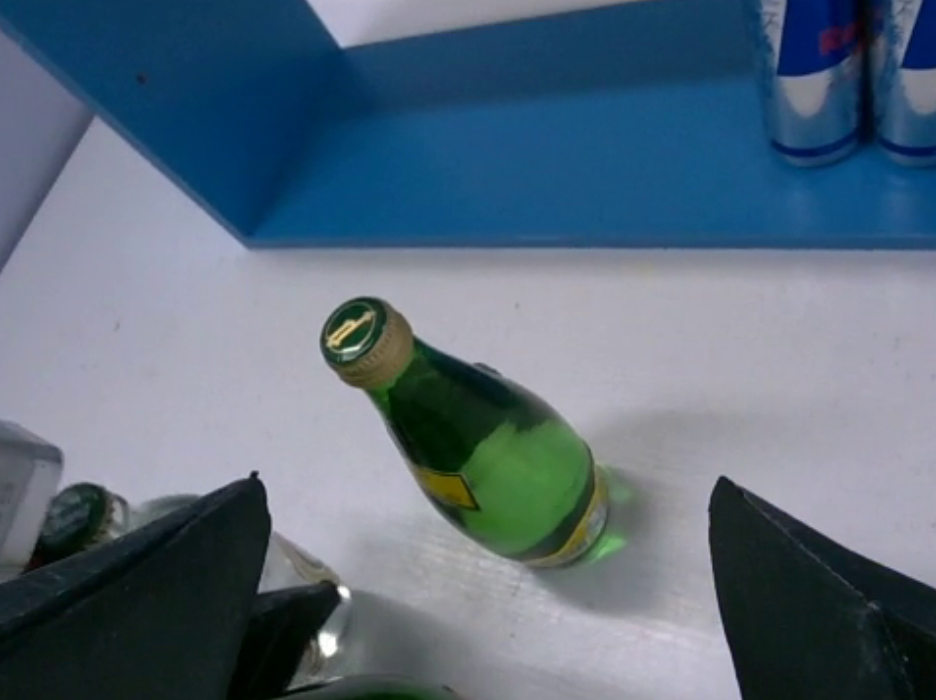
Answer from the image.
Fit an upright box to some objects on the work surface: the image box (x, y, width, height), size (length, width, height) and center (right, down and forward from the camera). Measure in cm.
1. green glass bottle: [322, 298, 286, 269], [5.3, 4.6, 18.2], [1.4, 4.7, 30.6] cm

